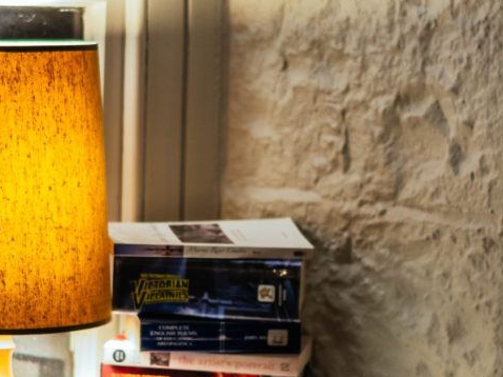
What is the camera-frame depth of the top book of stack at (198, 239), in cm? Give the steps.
Opposite edges: (111, 241), (305, 237)
Physical size parallel to the image plane ≈ 29.5 cm
Size in pixels = sqrt((305 - 111)^2 + (241 - 237)^2) = 194 px
Focal length ≈ 2310 px
Distance = focal length * physical size / size in pixels = 2310 * 29.5 / 194 = 351.3 cm
